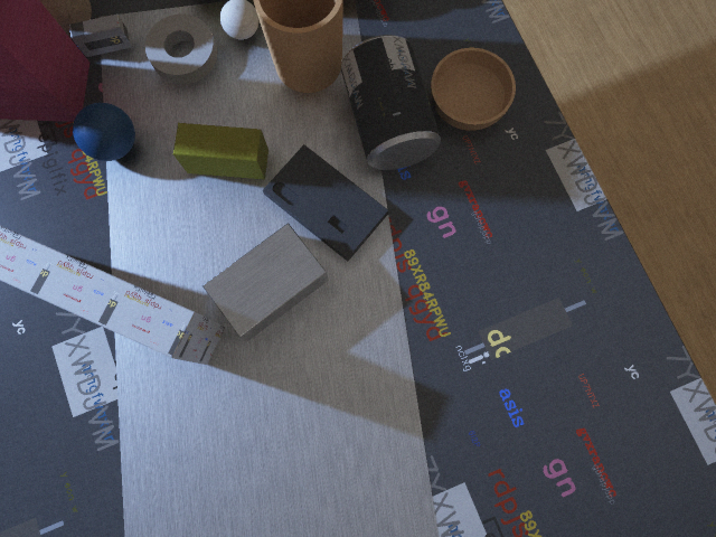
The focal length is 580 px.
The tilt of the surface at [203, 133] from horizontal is 0 degrees.
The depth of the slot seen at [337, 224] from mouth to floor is 0.5 centimeters.
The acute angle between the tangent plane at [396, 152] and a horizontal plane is 90 degrees.
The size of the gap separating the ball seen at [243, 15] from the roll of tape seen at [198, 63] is 1.3 centimeters.
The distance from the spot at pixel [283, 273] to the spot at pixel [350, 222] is 8.9 centimeters.
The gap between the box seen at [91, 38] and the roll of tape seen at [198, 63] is 2.1 centimeters.
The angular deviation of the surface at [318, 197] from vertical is 90 degrees.
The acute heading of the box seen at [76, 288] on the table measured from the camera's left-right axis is 24 degrees.
